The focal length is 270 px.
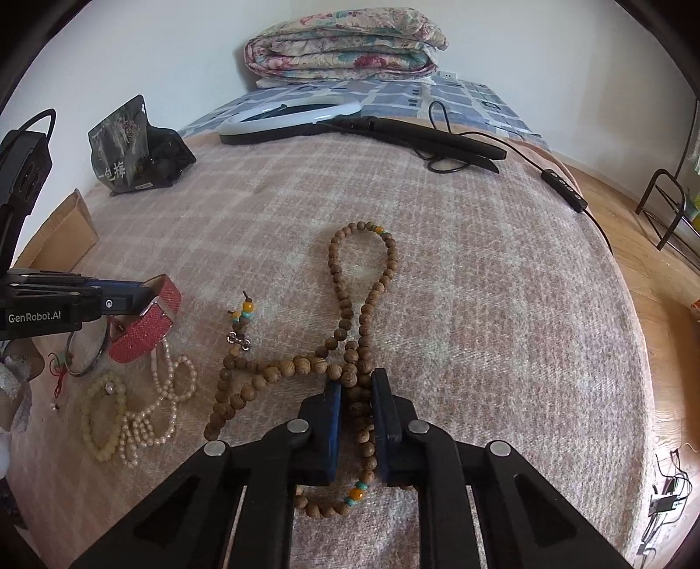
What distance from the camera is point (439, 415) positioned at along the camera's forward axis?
0.113 metres

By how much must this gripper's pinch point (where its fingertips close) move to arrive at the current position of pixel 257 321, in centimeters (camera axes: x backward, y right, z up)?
(-1.9, -5.6, 2.7)

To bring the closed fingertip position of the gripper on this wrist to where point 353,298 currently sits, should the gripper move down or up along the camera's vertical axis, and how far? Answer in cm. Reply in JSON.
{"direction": "up", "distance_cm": 4.0}

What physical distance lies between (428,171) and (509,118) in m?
0.527

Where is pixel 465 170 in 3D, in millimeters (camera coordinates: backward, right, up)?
(-245, 121, 143)

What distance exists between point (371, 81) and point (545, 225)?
0.864m

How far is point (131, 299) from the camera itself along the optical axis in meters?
0.121

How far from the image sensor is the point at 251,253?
7.16 inches

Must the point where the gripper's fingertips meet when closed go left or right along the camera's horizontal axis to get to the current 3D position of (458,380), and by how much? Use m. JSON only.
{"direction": "right", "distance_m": 0.051}

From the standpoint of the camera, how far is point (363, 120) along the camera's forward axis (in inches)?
11.48

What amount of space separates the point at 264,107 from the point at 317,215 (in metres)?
0.431

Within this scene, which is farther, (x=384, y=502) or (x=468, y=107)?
(x=468, y=107)

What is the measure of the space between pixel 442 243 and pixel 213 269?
0.164 meters

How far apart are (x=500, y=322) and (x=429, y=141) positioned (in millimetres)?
233

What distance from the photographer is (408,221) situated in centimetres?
19.3

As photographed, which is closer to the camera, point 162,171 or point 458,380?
point 458,380

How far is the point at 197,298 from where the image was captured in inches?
6.35

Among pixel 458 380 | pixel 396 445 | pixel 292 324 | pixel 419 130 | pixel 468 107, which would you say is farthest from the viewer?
pixel 468 107

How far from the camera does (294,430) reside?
0.074 meters

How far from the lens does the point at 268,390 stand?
12.5cm

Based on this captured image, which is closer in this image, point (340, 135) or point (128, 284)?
point (128, 284)

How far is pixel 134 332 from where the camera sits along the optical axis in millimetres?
106

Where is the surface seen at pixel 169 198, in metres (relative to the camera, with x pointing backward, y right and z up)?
(-0.255, -0.225, 0.130)

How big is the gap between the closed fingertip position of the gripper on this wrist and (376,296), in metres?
0.047

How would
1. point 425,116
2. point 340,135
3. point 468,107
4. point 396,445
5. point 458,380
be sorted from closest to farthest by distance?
point 396,445
point 458,380
point 340,135
point 425,116
point 468,107

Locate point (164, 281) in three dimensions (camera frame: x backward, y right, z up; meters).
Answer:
(-0.130, -0.110, 0.014)

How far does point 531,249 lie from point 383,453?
0.184 metres
